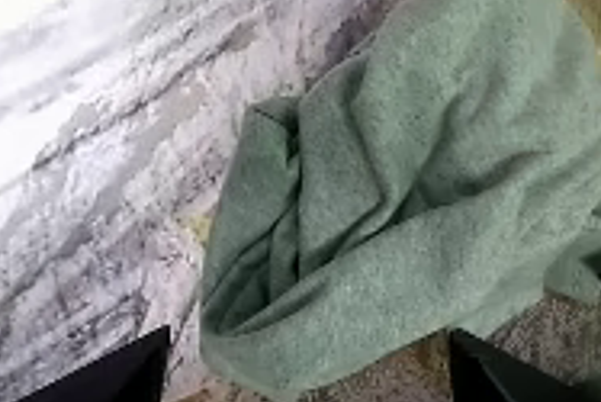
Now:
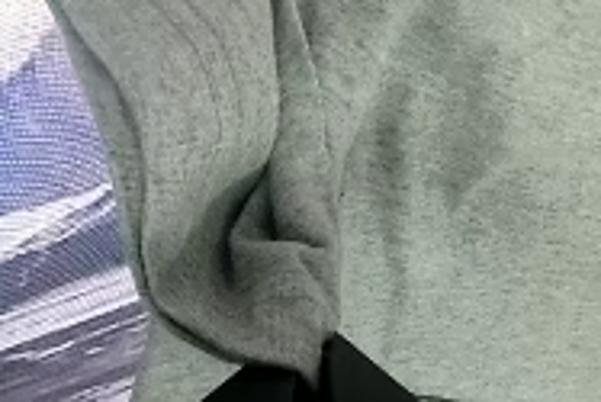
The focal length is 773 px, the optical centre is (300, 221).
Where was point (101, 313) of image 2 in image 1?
out of view
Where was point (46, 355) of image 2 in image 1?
out of view
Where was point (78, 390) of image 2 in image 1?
out of view
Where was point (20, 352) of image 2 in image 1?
out of view
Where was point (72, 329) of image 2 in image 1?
out of view
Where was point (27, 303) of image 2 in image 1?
out of view
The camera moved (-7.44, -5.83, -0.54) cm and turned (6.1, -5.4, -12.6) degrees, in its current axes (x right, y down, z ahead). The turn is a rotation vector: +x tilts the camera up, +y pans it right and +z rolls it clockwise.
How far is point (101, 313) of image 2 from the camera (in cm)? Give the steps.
Match in image 1: out of view, so can't triangulate
Depth by eye ~ 29.1 cm
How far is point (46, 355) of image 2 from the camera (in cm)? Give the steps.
Match in image 1: out of view, so can't triangulate
Depth by eye ~ 28.7 cm
